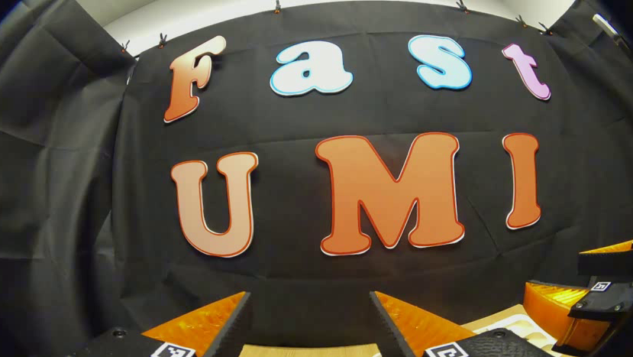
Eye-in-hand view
Which of the surface at 354,70 and the surface at 192,24 is at the front, depth-wise? The surface at 354,70
Out of the surface at 481,242 and the surface at 242,16, which one is the farther away? The surface at 242,16
Compute the depth of the surface at 453,220 in camera coordinates. Report lengths in cm. No need to be exact. Spell it out. Fifty-four centimetres
How far into the scene is the surface at 218,104, counting from the camera (cm)? No need to be exact. Spell it out. Sixty-four centimetres
Work out how far the surface at 190,258 is from the camera's viewpoint. Report lengths in cm. No need to be exact. Spell it out. Sixty-two centimetres
I'd like to know the distance between the surface at 218,104 and the surface at 242,16. Report lengths in cm. No need to be exact. Spell it out. Forty-four centimetres
